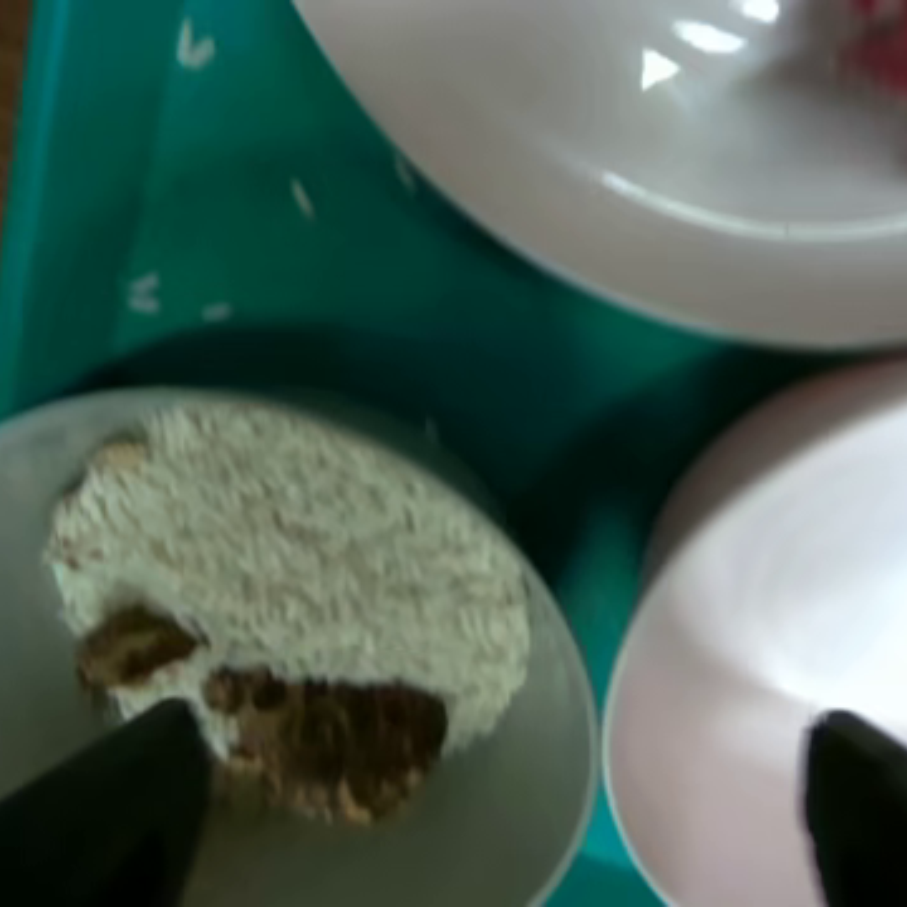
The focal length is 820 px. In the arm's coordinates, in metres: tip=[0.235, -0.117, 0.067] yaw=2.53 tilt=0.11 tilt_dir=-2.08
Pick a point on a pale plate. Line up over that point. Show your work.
Pale plate: at (638, 129)
Going straight down, the gripper lands at: (507, 515)
Gap right in the picture ≈ 0.022 m
Gap up in the picture ≈ 0.070 m
Picture right, in the arm's axes = (cos(yaw), sin(yaw)) = (cos(2.53), sin(2.53)) = (-0.819, 0.574)
Picture up, in the arm's axes = (-sin(yaw), cos(yaw)) = (-0.574, -0.819)
Move = gap right · picture right + gap up · picture up = 0.022 · (-0.819, 0.574) + 0.070 · (-0.574, -0.819) = (-0.058, -0.045) m
Goal = tip + move = (0.235, -0.117) + (-0.058, -0.045) = (0.177, -0.162) m
Length of the move = √((-0.058)² + (-0.045)²) = 0.073 m
Lined up before the move (within 0.02 m)? 0.073 ≥ 0.02, so no
